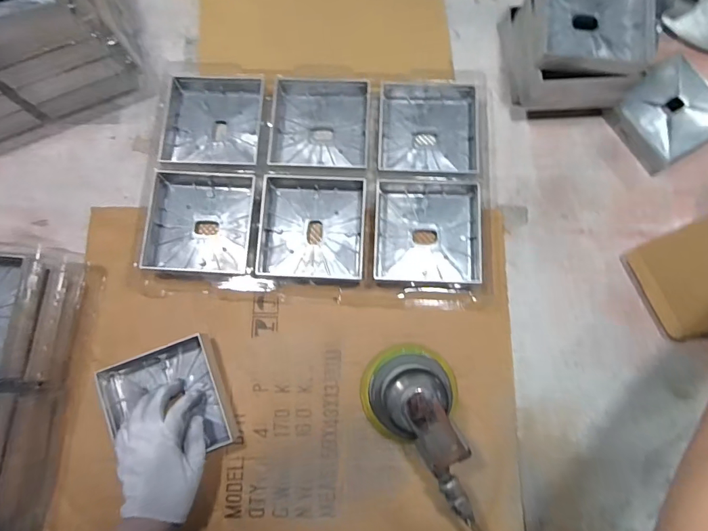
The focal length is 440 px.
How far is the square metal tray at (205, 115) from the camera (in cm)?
61.7
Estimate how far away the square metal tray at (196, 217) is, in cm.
58.2
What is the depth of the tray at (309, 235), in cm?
57.6
